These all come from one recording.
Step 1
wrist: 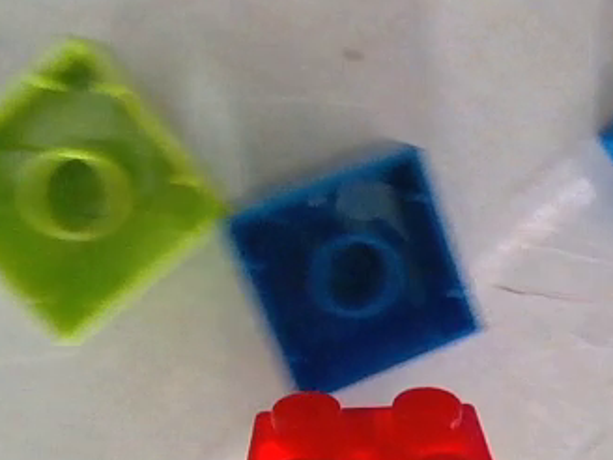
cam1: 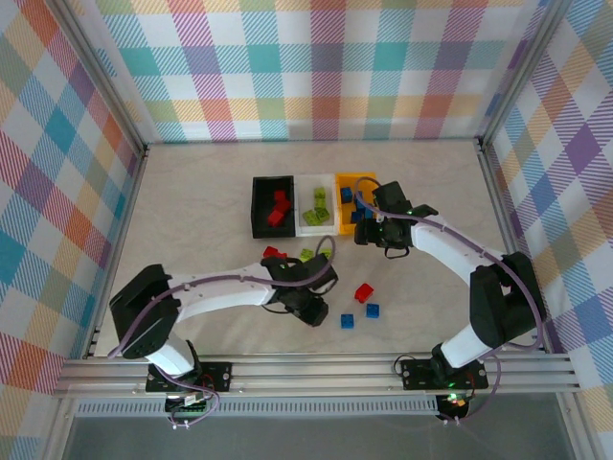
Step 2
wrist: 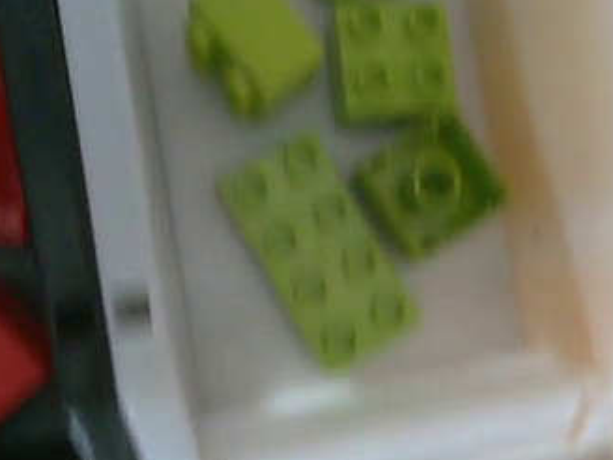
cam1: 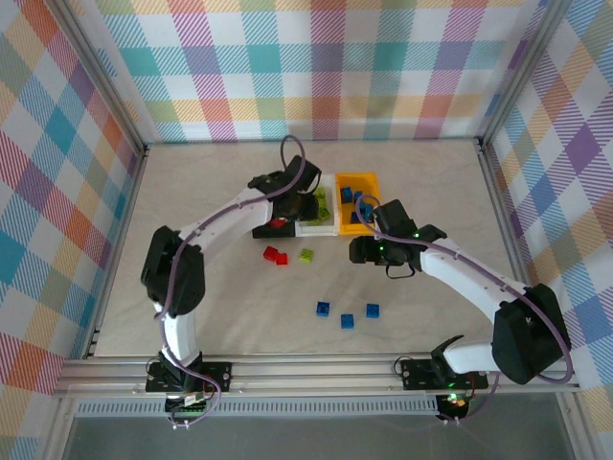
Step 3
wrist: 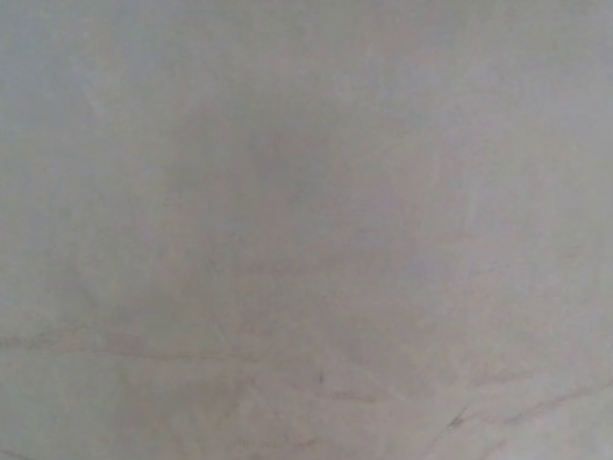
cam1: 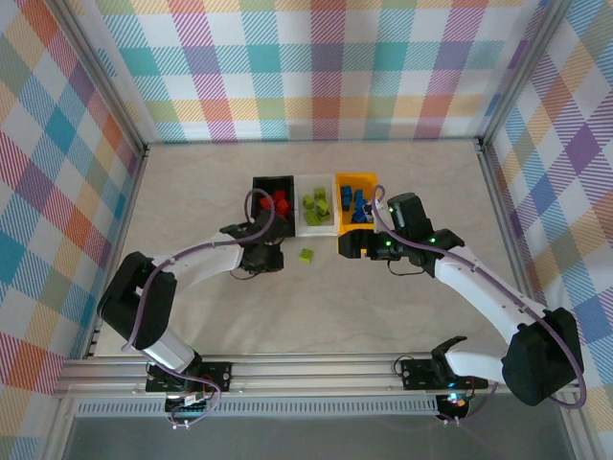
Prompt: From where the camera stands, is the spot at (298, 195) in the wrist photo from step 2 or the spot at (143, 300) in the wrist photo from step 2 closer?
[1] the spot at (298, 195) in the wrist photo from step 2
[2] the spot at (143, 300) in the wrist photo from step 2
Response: [2] the spot at (143, 300) in the wrist photo from step 2

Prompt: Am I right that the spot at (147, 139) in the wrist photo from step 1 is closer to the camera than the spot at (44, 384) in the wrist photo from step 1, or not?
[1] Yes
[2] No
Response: [1] Yes

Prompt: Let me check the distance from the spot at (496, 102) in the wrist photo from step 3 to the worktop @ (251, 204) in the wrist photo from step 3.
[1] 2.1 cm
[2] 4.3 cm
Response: [2] 4.3 cm

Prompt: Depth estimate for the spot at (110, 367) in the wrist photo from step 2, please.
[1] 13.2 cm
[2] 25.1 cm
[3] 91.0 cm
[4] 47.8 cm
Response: [1] 13.2 cm

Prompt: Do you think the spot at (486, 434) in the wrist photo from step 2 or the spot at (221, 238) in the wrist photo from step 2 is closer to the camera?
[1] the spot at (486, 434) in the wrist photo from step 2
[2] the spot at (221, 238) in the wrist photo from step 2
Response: [1] the spot at (486, 434) in the wrist photo from step 2

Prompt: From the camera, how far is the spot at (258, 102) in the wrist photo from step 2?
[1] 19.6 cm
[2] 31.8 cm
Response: [1] 19.6 cm

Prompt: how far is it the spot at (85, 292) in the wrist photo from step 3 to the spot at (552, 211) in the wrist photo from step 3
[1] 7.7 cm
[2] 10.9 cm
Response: [1] 7.7 cm

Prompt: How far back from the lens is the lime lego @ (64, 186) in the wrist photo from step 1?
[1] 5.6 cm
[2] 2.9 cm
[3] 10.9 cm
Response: [3] 10.9 cm

